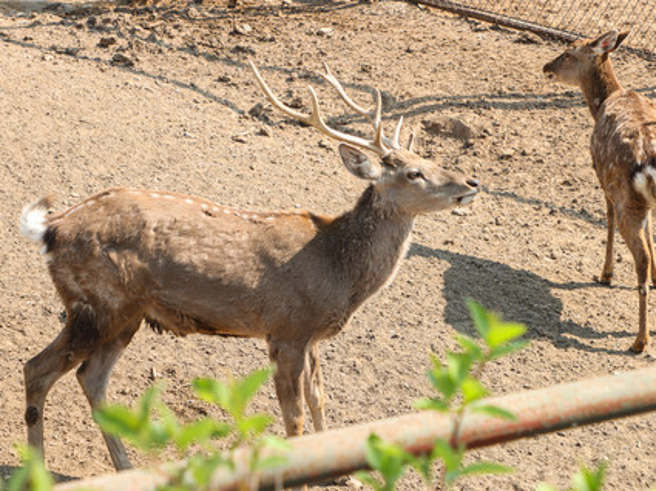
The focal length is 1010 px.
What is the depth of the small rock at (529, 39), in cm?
1061.7
